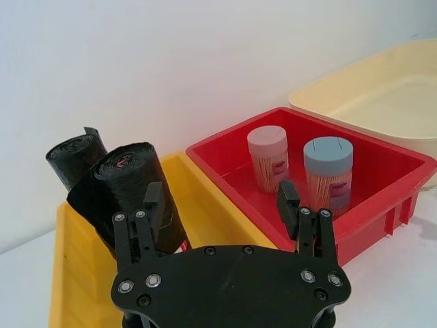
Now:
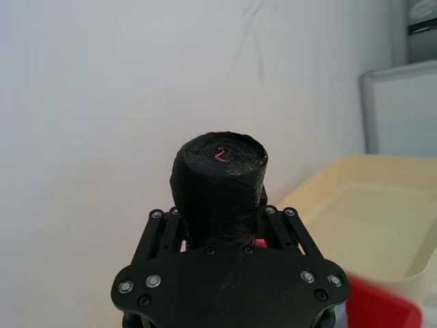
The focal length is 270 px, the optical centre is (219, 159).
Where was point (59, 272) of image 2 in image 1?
[93, 120]
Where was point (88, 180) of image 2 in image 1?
[113, 34]
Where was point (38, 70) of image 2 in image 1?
out of view
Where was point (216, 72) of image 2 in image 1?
out of view
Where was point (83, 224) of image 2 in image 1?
[111, 79]
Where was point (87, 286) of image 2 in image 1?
[118, 138]
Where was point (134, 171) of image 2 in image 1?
[157, 32]
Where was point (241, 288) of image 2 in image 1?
on the gripper
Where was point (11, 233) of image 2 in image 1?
[50, 75]
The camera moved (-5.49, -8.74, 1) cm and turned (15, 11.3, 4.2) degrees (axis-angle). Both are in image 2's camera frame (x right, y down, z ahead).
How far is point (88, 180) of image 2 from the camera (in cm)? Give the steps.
Match in image 1: (113, 34)
Lens distortion: small
Without the rotation = (113, 34) rotated by (-15, -11.3, -4.2) degrees = (51, 114)
Disparity in y = 114 - 180 = -66 px
Pixels from centre = 114 - 159 = -45 px
Depth = (focal length × move down - pixels from centre × move ahead) / disparity = (270 × (-8.74) - (-45) × 1) / (-66) = (-2359.8 - (-45)) / (-66) = -2314.8 / (-66) = 35.1 cm
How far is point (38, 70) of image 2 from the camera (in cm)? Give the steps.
Match in image 1: out of view, so can't triangulate
Depth by eye ≈ 28.9 cm
